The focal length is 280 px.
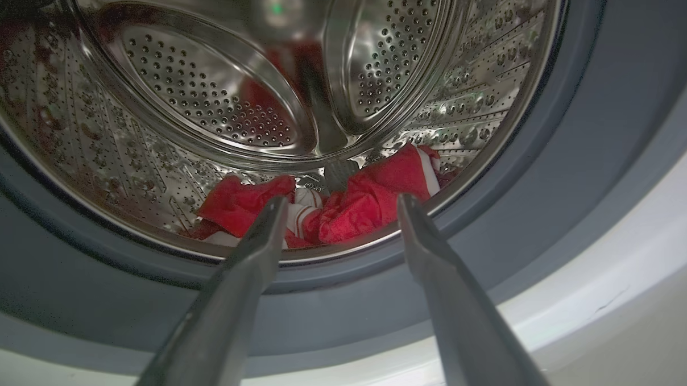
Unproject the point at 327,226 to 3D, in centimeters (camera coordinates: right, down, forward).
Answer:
(-1.8, 3.7, 30.9)

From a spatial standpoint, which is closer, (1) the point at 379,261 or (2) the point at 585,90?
(2) the point at 585,90

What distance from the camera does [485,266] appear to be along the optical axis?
19.8 centimetres

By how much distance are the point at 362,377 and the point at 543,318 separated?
6.50 inches

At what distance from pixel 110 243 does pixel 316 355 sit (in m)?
0.155

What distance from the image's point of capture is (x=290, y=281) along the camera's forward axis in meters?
0.243

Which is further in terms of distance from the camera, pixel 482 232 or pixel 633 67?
pixel 482 232

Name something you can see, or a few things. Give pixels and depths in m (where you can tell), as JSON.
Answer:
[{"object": "steel drum", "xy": [201, 86]}, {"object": "clothes", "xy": [360, 206], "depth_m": 0.319}, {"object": "grey rubber ring", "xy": [582, 131]}]

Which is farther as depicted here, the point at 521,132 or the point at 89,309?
the point at 521,132

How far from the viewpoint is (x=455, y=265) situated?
0.238 ft

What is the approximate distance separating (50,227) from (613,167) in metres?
0.295

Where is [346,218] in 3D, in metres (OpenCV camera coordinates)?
(0.003, 0.028, 0.311)

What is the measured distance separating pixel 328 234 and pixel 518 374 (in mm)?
257

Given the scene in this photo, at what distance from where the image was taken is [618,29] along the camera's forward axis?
0.126 metres

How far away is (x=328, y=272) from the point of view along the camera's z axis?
25.5 centimetres

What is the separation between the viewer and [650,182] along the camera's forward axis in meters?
0.124

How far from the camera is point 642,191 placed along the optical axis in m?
0.128

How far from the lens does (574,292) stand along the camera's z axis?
0.675ft
